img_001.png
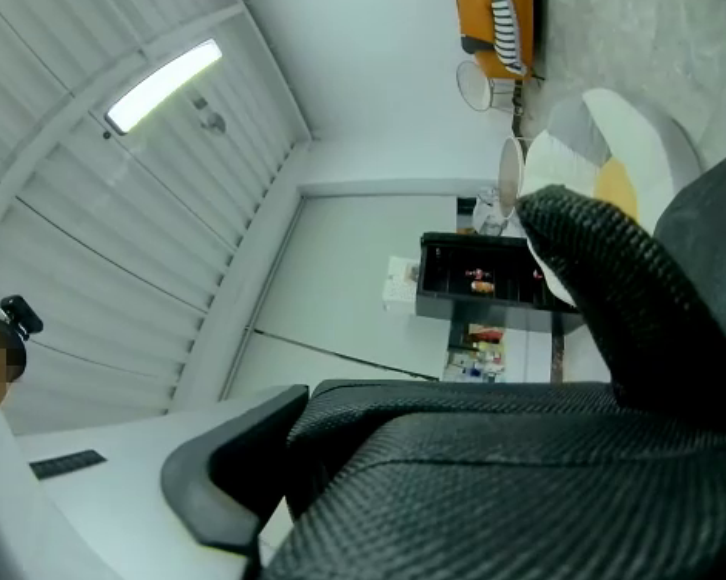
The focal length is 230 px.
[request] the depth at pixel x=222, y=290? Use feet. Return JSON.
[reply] {"answer_ft": 7}
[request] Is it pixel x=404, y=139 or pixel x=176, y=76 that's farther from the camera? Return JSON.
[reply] {"answer": "pixel x=404, y=139"}
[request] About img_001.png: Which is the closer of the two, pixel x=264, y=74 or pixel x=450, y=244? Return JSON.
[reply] {"answer": "pixel x=450, y=244"}
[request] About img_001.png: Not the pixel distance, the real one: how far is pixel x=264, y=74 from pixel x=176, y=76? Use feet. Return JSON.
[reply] {"answer_ft": 5}
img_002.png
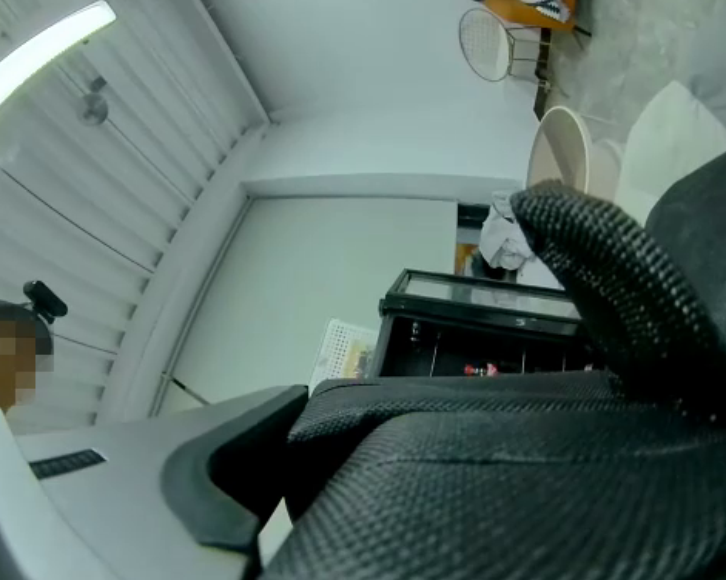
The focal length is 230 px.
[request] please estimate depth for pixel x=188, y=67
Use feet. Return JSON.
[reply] {"answer_ft": 4}
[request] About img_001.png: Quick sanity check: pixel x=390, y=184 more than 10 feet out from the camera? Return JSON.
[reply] {"answer": false}
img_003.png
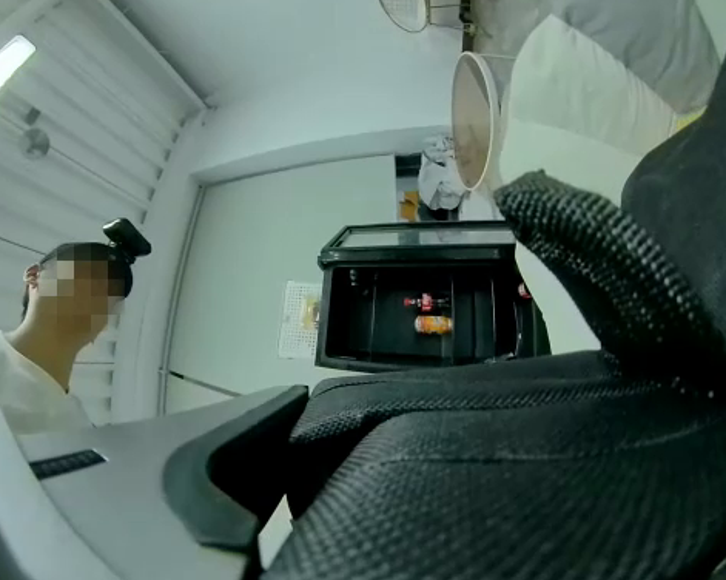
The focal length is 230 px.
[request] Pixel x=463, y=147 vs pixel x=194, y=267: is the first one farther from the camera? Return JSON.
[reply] {"answer": false}
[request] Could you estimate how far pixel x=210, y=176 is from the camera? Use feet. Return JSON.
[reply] {"answer_ft": 6}
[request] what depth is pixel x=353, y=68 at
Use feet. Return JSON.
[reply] {"answer_ft": 5}
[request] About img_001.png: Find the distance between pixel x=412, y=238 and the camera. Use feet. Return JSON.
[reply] {"answer_ft": 7}
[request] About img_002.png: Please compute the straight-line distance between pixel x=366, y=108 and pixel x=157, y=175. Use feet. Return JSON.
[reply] {"answer_ft": 7}
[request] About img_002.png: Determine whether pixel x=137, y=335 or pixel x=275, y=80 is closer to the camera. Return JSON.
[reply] {"answer": "pixel x=137, y=335"}
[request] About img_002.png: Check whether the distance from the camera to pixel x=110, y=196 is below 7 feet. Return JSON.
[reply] {"answer": true}
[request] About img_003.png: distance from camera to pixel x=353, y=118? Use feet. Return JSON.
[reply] {"answer_ft": 5}
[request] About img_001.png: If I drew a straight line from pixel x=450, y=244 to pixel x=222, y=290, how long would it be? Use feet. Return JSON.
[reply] {"answer_ft": 7}
